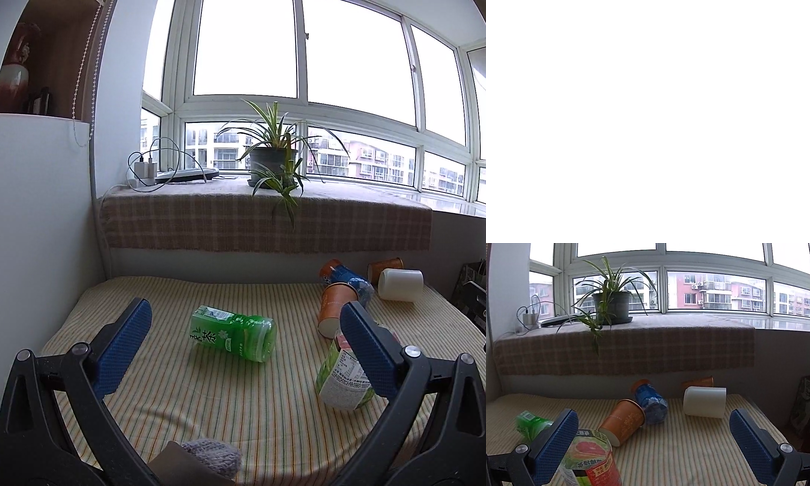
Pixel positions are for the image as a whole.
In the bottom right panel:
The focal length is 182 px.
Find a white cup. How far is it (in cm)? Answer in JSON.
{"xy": [705, 402], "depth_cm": 38.5}
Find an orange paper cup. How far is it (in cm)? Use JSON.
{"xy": [624, 422], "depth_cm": 32.2}
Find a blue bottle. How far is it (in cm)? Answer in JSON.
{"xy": [650, 401], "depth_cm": 38.0}
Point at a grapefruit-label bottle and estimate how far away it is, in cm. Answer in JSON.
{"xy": [591, 468], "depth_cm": 16.7}
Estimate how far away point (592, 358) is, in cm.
51.5
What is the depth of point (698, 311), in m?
1.25
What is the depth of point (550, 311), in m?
1.06
